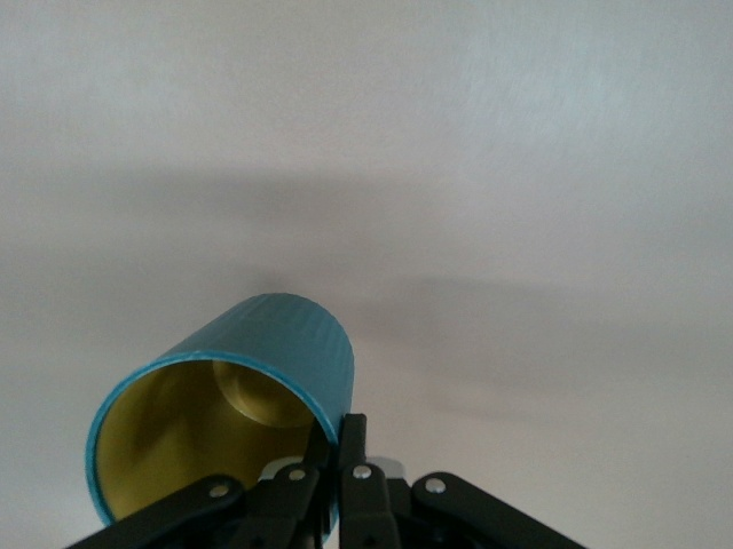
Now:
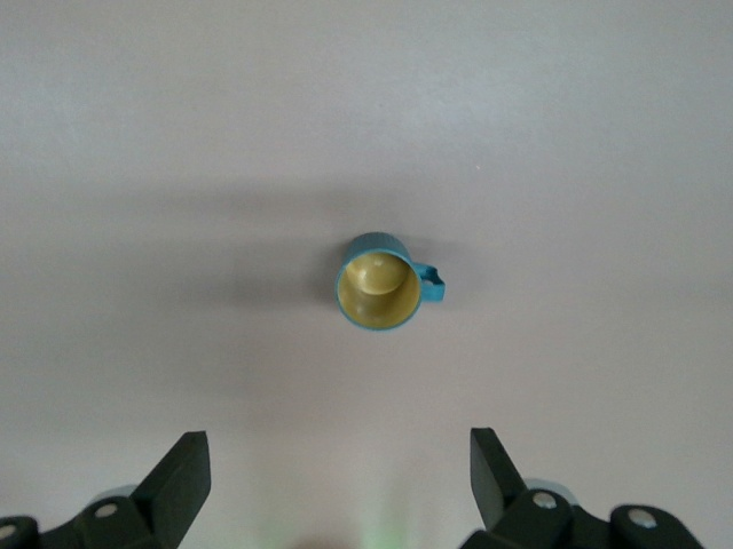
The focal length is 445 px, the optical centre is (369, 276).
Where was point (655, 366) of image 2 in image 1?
out of view
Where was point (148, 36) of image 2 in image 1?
out of view
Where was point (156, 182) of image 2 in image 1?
[341, 145]
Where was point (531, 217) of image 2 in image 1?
out of view
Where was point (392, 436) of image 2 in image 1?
out of view
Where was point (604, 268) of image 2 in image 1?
out of view
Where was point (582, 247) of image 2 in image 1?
out of view
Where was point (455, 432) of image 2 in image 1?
out of view
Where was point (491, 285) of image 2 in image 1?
out of view
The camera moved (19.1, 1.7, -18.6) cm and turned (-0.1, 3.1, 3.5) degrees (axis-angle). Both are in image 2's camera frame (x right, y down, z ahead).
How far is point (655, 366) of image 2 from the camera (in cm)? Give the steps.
In image 1: out of view, so can't triangulate
Estimated depth ~ 53.2 cm
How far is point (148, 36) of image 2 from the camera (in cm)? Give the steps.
In image 1: out of view, so can't triangulate
Estimated depth ~ 43.5 cm
